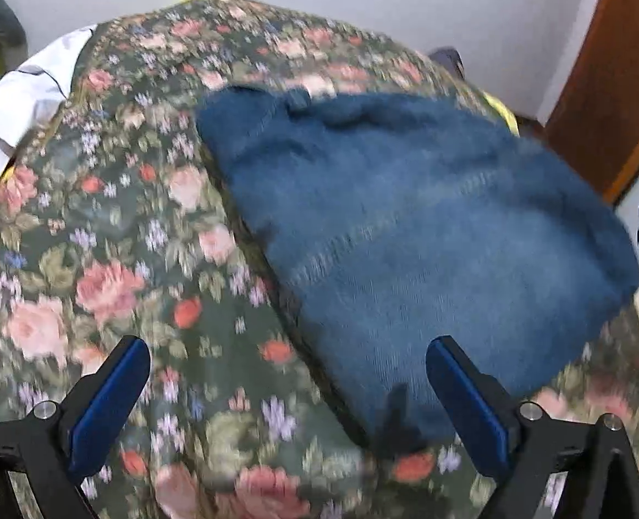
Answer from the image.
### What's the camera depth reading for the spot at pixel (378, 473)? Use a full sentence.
The z-distance from the camera to the spot at pixel (378, 473) is 17.4 cm.

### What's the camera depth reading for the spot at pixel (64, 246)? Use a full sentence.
The z-distance from the camera to the spot at pixel (64, 246) is 24.6 cm.

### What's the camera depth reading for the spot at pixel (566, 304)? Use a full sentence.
The z-distance from the camera to the spot at pixel (566, 304) is 16.4 cm.

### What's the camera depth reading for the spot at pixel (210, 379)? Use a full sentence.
The z-distance from the camera to the spot at pixel (210, 379) is 22.4 cm.

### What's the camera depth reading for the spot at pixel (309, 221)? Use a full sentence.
The z-distance from the camera to the spot at pixel (309, 221) is 21.4 cm.

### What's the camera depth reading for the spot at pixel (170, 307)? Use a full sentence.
The z-distance from the camera to the spot at pixel (170, 307) is 26.0 cm.

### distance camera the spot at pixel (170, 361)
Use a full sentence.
The image puts the spot at pixel (170, 361) at a depth of 23.2 cm.

